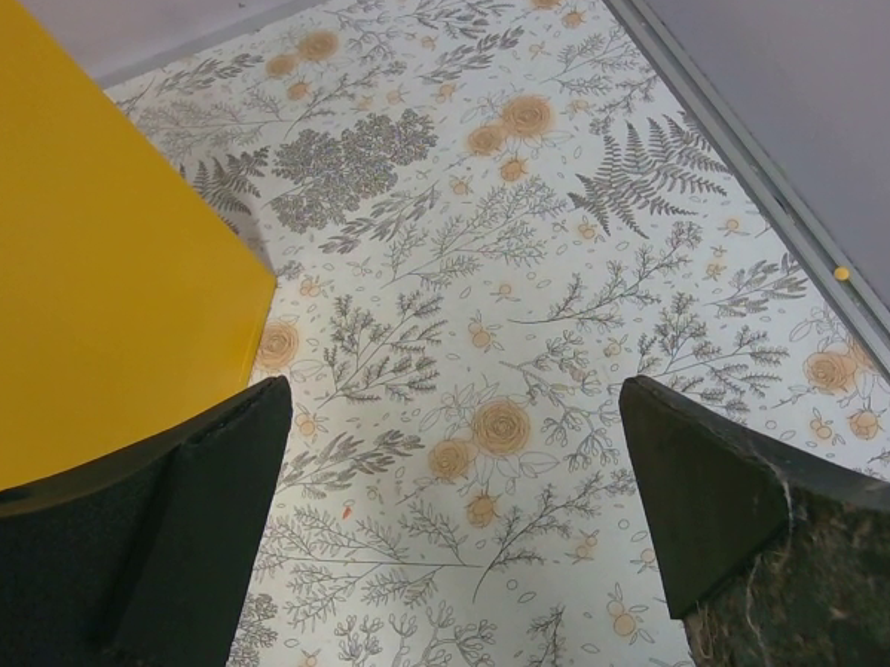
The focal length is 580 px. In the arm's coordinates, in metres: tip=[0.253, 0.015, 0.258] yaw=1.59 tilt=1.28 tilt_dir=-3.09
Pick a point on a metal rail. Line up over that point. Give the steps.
Metal rail: pixel (767, 177)
Spot straight below the gripper: (512, 497)
Offset right in the picture ≈ 0.211 m
Offset up in the picture ≈ 0.241 m
Picture right, in the arm's axes = (cos(yaw), sin(yaw)) = (cos(1.59), sin(1.59)) = (-0.019, 1.000)
Picture up, in the arm's axes = (-sin(yaw), cos(yaw)) = (-1.000, -0.019)
Move = offset right * picture right + offset up * picture up = 0.211 * (-0.019, 1.000) + 0.241 * (-1.000, -0.019) = (-0.245, 0.206) m
Target = tip + move = (0.253, 0.015) + (-0.245, 0.206) = (0.008, 0.221) m
Length of the move = sqrt((-0.245)^2 + 0.206^2) = 0.320 m
Lined up before the move (within 0.02 m)? 0.320 >= 0.02, so no
